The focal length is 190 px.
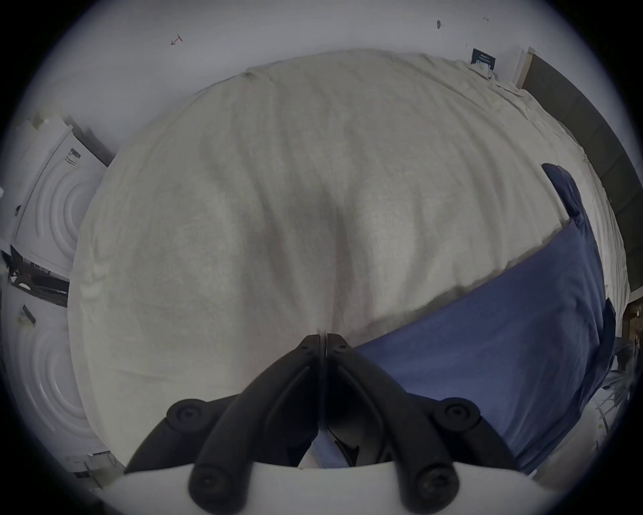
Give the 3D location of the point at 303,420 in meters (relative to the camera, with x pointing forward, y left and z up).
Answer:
(0.067, 0.008, -0.075)

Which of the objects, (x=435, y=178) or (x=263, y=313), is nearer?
(x=263, y=313)

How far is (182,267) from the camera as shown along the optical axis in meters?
0.149

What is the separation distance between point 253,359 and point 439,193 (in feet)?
0.671

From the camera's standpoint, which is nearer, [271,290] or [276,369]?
[276,369]

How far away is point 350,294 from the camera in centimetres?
12.6

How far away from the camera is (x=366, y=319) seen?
120 millimetres

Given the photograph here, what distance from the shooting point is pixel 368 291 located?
12.6 cm

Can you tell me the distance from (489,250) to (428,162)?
0.103 meters

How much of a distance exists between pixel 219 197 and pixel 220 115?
221mm

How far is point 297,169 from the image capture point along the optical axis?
0.167 metres

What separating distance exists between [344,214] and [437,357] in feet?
0.414

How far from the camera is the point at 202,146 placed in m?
0.214

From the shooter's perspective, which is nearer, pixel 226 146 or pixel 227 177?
pixel 227 177

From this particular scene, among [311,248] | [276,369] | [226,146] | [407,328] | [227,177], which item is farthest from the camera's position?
[226,146]

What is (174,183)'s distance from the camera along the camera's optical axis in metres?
0.194

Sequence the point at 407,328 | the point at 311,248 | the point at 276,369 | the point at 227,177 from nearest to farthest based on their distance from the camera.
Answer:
the point at 276,369, the point at 407,328, the point at 311,248, the point at 227,177

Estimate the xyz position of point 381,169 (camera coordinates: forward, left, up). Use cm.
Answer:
(15.8, -5.5, 8.2)

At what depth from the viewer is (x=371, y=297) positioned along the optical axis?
12.4cm

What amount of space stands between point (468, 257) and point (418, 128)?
0.166 m

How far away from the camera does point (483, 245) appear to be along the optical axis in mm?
125

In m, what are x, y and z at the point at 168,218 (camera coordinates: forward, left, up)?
(0.173, 0.179, 0.047)

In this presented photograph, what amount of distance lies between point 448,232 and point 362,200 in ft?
0.250
